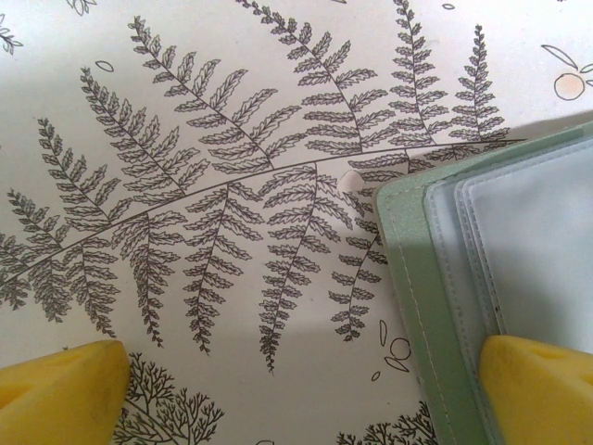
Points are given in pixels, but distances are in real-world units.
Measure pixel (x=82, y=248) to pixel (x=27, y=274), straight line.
1.6 cm

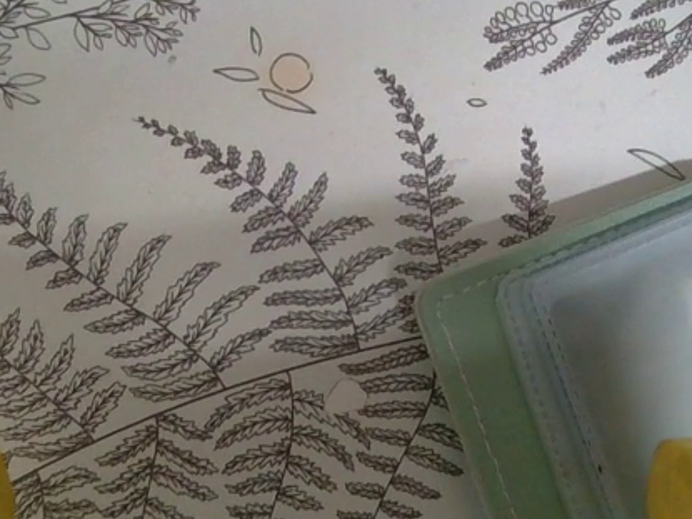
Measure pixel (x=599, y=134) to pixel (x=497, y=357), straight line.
4.4 cm

